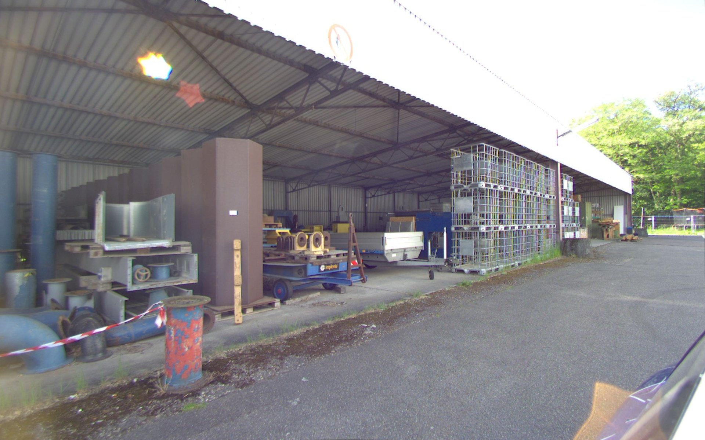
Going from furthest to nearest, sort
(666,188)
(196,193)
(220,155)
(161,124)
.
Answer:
1. (666,188)
2. (161,124)
3. (196,193)
4. (220,155)

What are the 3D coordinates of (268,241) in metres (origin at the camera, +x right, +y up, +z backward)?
(-1.96, -0.61, -9.03)

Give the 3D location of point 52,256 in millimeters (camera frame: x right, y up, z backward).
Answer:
(-4759, -634, -5869)

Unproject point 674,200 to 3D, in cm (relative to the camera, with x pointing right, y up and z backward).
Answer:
(4357, 195, -4857)

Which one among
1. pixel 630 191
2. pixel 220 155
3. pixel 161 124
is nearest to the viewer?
pixel 220 155

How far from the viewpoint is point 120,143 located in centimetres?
1361

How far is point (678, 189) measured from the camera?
4915 cm

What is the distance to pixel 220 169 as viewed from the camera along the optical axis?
5.58m

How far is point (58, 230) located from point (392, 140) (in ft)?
41.6

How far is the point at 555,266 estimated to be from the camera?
11780mm

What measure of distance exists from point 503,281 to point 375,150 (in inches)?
413

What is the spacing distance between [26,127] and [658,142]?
6711 cm

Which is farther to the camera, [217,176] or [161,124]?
[161,124]

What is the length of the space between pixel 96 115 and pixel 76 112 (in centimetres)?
51

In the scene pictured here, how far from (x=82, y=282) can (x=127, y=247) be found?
1678 mm

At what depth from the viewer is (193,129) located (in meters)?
12.8

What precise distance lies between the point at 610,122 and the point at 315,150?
4412 centimetres

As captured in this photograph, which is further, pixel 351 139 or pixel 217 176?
pixel 351 139

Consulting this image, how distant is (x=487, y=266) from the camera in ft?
34.2

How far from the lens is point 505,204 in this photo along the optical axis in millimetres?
12609

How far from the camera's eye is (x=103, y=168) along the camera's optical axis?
1568 centimetres

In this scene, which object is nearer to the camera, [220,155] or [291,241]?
[220,155]

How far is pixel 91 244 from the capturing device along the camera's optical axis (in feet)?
15.1
